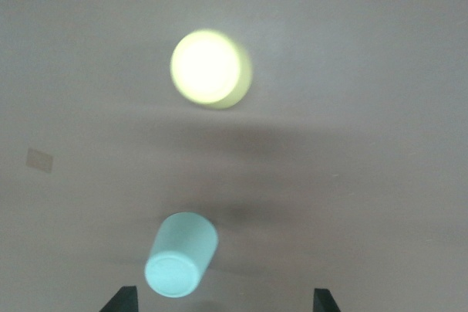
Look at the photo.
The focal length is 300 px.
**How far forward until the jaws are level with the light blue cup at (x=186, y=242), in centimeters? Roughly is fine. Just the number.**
15

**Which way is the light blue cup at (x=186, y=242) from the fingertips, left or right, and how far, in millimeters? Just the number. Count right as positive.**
-53

